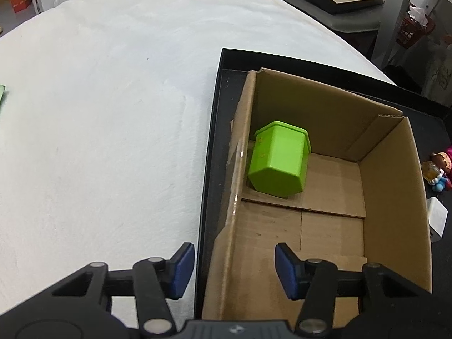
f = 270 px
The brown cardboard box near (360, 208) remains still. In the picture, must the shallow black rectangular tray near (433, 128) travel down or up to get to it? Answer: down
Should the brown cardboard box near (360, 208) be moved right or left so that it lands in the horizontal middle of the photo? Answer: left
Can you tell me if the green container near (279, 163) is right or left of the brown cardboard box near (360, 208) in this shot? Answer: left
